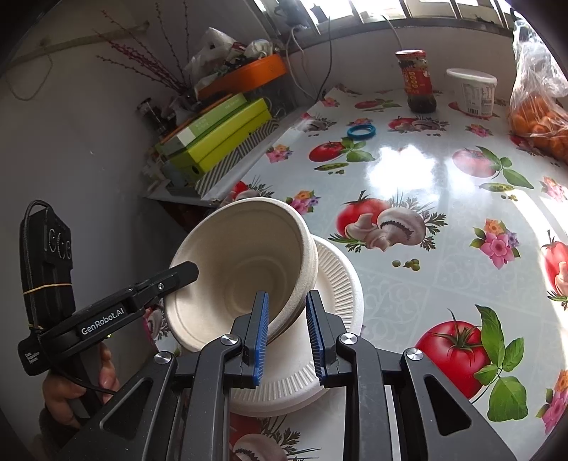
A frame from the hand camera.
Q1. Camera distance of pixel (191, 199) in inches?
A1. Looks like 20.0 inches.

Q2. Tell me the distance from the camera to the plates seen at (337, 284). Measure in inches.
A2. 6.9 inches or so.

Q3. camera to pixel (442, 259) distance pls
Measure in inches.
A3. It's about 6.1 inches away.

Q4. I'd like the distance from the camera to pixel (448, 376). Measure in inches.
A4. Approximately 3.8 inches.

